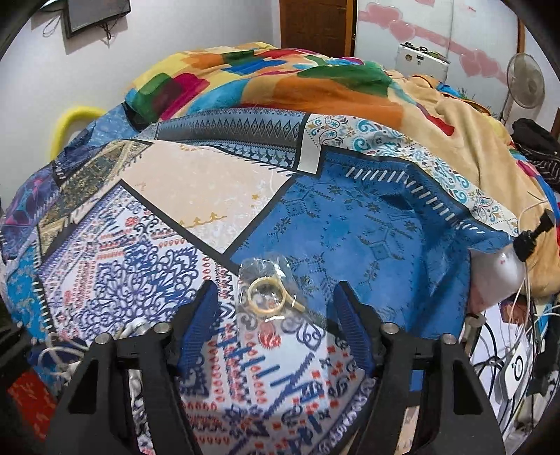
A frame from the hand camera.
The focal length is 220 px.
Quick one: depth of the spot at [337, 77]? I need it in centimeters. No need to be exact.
25 cm
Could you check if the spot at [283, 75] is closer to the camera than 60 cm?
yes
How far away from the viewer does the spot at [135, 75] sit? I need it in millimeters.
840 mm
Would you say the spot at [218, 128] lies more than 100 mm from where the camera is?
yes
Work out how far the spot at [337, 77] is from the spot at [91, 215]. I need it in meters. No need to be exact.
0.38 m
